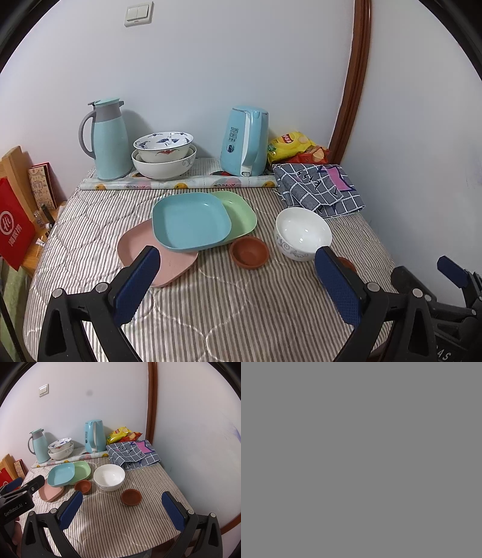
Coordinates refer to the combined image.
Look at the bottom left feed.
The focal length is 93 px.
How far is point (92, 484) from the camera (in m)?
0.381
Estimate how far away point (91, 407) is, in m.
0.527
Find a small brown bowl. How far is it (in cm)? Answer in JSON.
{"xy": [82, 485], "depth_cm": 35.8}
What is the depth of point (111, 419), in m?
0.615
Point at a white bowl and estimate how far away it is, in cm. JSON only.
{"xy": [109, 477], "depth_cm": 39.2}
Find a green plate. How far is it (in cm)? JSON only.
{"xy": [82, 469], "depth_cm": 45.1}
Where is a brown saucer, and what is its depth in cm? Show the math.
Pixel: (131, 497)
Edge pixels: (120, 497), (142, 497)
Size in the image = 142 - 120 = 22 px
Real size ≈ 7.5 cm
Distance from the camera = focal length × real size / size in the image = 93 × 7.5 / 22 = 31.7 cm
